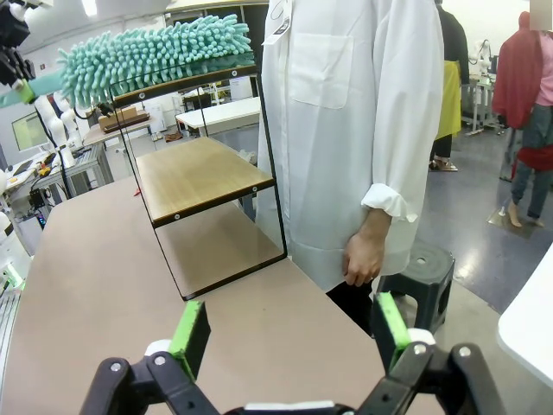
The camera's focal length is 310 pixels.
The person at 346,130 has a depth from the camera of 53 centimetres.
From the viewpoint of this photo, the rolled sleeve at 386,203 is 52 centimetres away.
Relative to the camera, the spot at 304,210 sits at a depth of 62 centimetres.
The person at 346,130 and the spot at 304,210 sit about 18 centimetres from each other.
